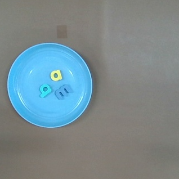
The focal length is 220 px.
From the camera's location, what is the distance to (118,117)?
55.0 centimetres

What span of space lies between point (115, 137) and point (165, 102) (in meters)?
0.153

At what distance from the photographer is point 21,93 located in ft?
1.704

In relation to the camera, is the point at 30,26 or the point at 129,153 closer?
the point at 30,26

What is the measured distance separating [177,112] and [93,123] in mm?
216

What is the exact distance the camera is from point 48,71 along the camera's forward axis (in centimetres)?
52.2

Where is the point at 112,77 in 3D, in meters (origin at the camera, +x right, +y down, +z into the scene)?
(0.056, -0.029, 0.541)

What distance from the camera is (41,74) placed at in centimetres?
52.1

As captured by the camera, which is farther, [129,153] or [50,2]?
[129,153]

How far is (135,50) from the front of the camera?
21.30 inches

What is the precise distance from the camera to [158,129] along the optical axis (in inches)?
22.06

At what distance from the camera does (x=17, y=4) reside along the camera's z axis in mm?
510

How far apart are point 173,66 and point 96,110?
0.218m

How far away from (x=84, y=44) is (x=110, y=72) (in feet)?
0.296

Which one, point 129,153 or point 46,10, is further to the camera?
point 129,153

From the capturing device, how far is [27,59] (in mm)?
508

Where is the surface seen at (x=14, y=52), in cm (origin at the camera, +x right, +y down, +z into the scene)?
(-17.9, -8.8, 51.8)

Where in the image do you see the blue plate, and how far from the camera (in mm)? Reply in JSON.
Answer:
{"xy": [25, 107], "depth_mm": 522}
